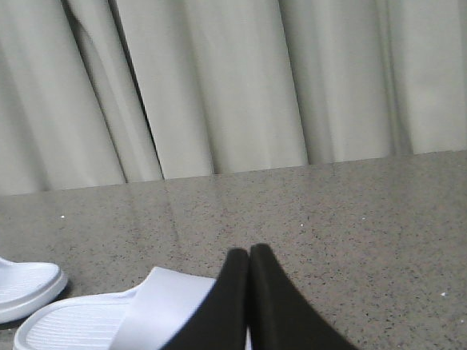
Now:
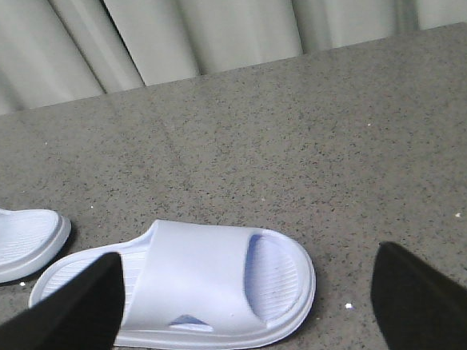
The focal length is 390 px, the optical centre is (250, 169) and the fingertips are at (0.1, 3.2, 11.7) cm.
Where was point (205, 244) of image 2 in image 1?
[196, 289]
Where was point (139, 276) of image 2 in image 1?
[124, 317]
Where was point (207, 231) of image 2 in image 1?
[200, 281]
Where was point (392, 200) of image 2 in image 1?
[381, 279]
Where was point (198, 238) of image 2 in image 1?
[191, 287]
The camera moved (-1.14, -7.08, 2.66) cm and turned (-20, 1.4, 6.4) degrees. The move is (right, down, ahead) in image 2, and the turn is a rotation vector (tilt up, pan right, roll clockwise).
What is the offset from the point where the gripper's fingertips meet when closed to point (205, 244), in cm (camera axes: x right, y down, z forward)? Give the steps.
Same point in image 1: (196, 289)
Lens distortion: small
With the camera's turn undone = (196, 289) rotated by (20, -1.4, -6.4) degrees = (195, 155)
Shift in y = 155 − 244 = -89 px
Pixels from centre = 155 − 169 = -14 px
Depth = (focal length × move down − pixels from centre × move ahead) / shift = (390 × (-7.08) − (-14) × 2.66) / (-89) = (-2761.2 − (-37.24)) / (-89) = -2723.96 / (-89) = 30.6 cm
Right of the camera = (x − centre x) × depth / focal length = (205 − 250) × 30.6 / 390 = -3.5 cm
Down from the camera = (y − centre y) × depth / focal length = (244 − 169) × 30.6 / 390 = 5.9 cm
Offset = (right, down, depth) − fingertips = (-3.5, 5.9, 30.6) − (0.1, 3.2, 11.7) = (-3.6, 2.7, 18.9) cm
Between the fingers? no
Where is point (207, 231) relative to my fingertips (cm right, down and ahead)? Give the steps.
Same point in image 1: (200, 281)
Lens distortion: small
With the camera's turn undone = (200, 281) rotated by (20, -1.4, -6.4) degrees = (197, 147)
Shift in y = 147 − 231 = -84 px
Pixels from centre = 147 − 169 = -22 px
Depth = (focal length × move down − pixels from centre × move ahead) / shift = (390 × (-7.08) − (-22) × 2.66) / (-84) = (-2761.2 − (-58.52)) / (-84) = -2702.68 / (-84) = 32.2 cm
Right of the camera = (x − centre x) × depth / focal length = (207 − 250) × 32.2 / 390 = -3.6 cm
Down from the camera = (y − centre y) × depth / focal length = (231 − 169) × 32.2 / 390 = 5.1 cm
Offset = (right, down, depth) − fingertips = (-3.6, 5.1, 32.2) − (0.1, 3.2, 11.7) = (-3.7, 1.9, 20.5) cm
Between the fingers? no
